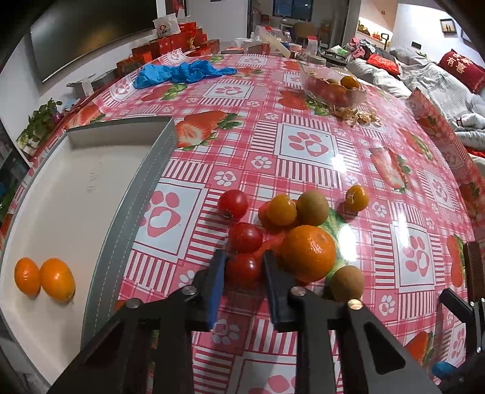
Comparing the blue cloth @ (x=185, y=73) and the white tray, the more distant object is the blue cloth.
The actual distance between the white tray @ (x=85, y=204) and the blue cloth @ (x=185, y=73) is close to 326 mm.
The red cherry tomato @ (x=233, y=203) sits 133 mm from the camera.
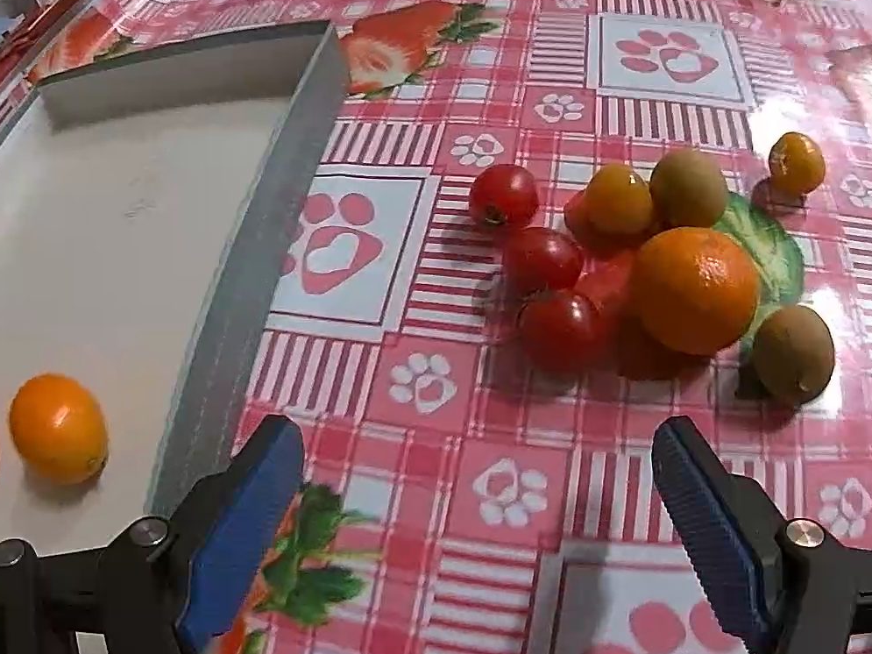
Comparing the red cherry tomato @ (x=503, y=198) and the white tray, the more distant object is the white tray.
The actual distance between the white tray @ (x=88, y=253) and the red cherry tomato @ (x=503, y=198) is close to 183 mm.
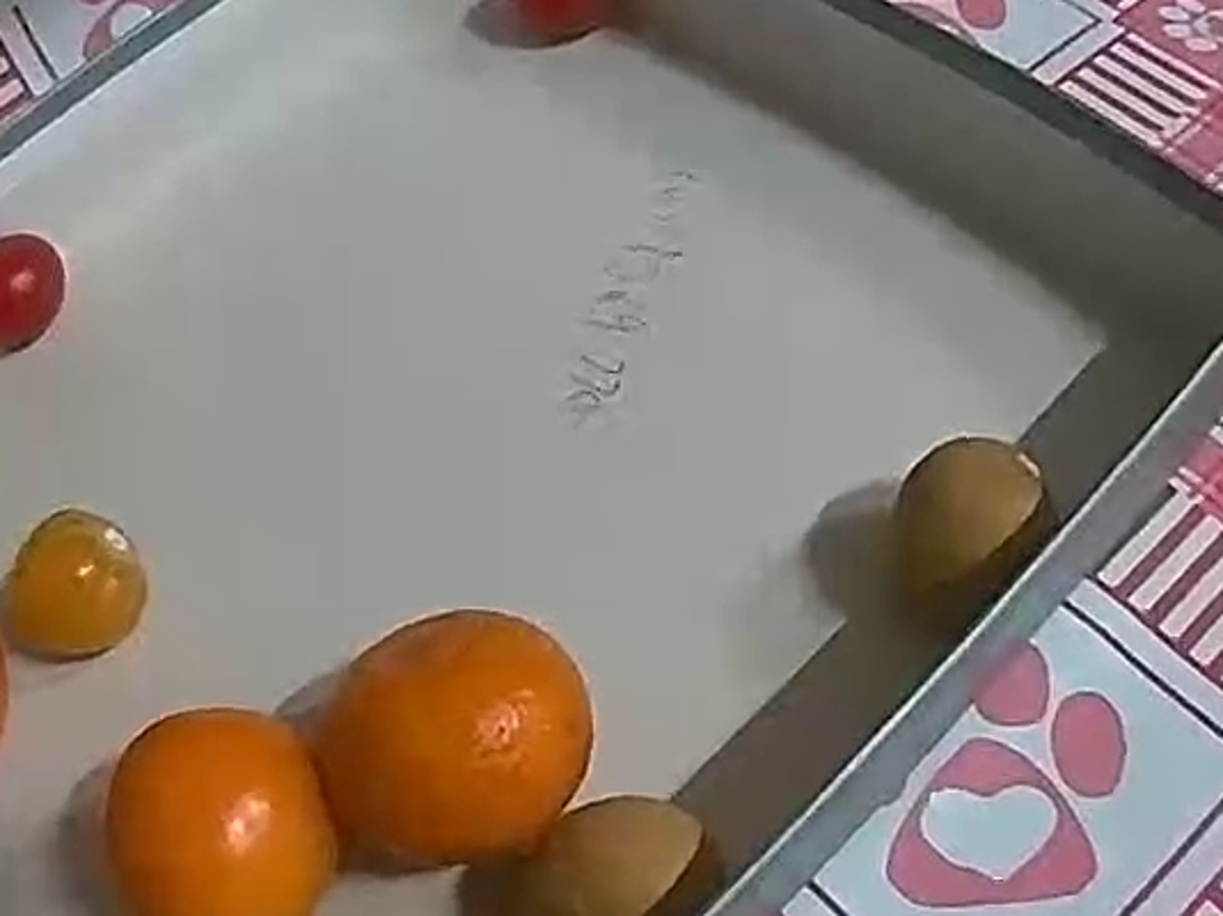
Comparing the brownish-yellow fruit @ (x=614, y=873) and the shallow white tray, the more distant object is the shallow white tray.
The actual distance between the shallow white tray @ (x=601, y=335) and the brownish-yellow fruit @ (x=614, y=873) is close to 109 mm.
